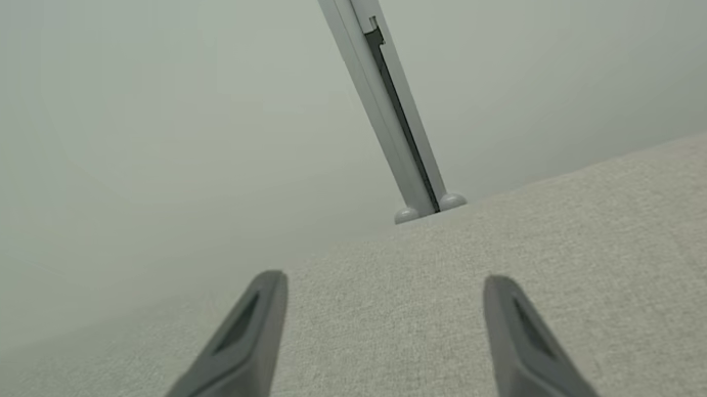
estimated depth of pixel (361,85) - 0.67 m
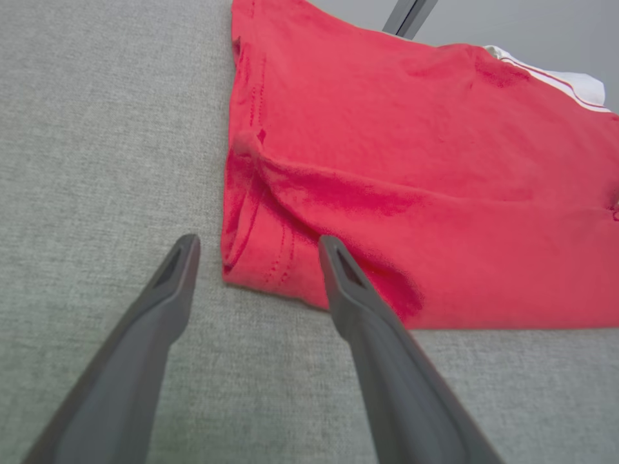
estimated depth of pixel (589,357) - 0.16 m
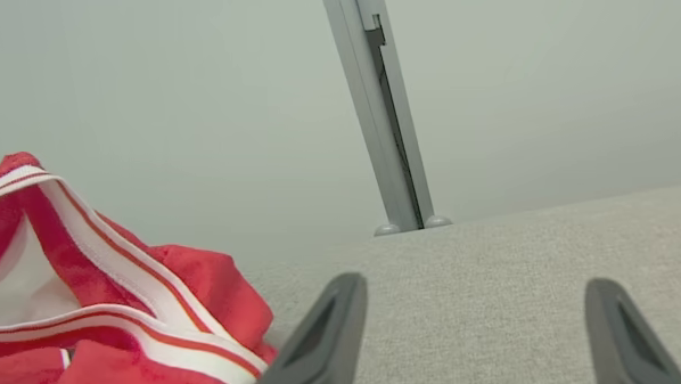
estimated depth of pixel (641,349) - 0.08 m
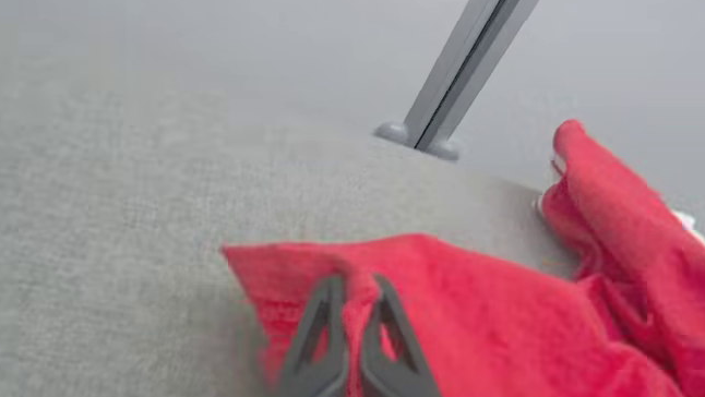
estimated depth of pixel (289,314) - 0.14 m
